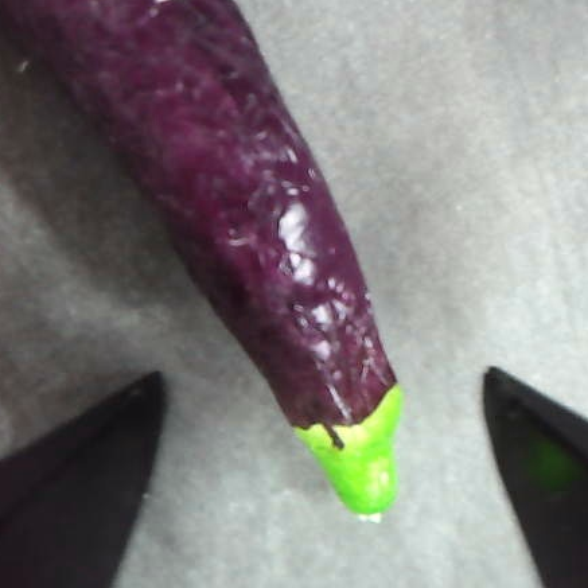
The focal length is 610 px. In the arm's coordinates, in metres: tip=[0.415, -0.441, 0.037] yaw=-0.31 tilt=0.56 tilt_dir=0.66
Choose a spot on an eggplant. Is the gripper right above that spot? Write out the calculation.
Eggplant: at (221, 183)
Spot straight below the gripper: (323, 389)
Gap right in the picture ≈ -0.026 m
Gap up in the picture ≈ 0.039 m
Picture right, in the arm's axes = (cos(yaw), sin(yaw)) = (cos(-0.31), sin(-0.31)) = (0.952, -0.305)
Picture up, in the arm's axes = (-sin(yaw), cos(yaw)) = (0.305, 0.952)
Move = gap right * picture right + gap up * picture up = -0.026 * (0.952, -0.305) + 0.039 * (0.305, 0.952) = (-0.013, 0.045) m
New position = tip + move = (0.415, -0.441) + (-0.013, 0.045) = (0.402, -0.396) m
Distance to move = sqrt((-0.013)^2 + 0.045^2) = 0.047 m
Lined up (within 0.02 m)? 0.047 >= 0.02, so no
